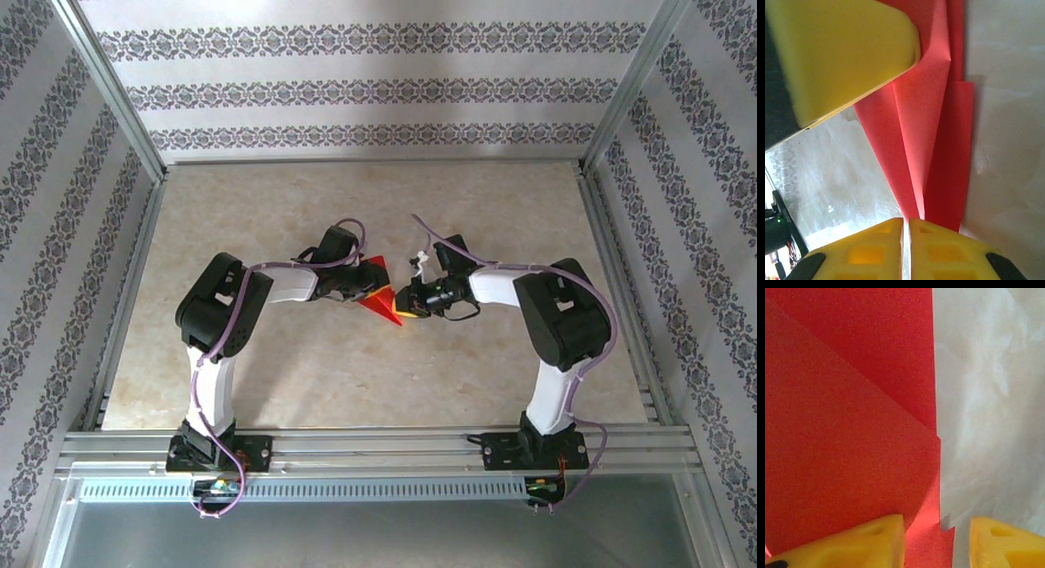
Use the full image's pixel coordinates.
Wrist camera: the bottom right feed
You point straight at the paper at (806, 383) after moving 2.8 cm to the left and 5.0 cm up.
